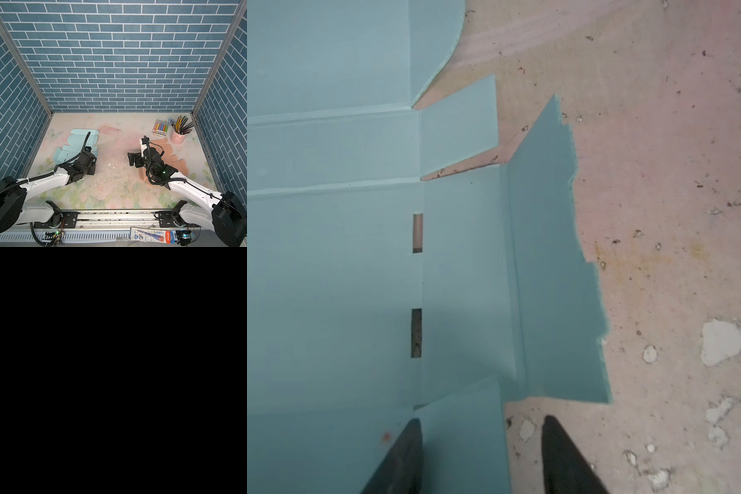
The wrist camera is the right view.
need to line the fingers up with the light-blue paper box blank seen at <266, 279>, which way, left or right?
left
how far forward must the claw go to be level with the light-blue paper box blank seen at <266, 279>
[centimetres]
6.5
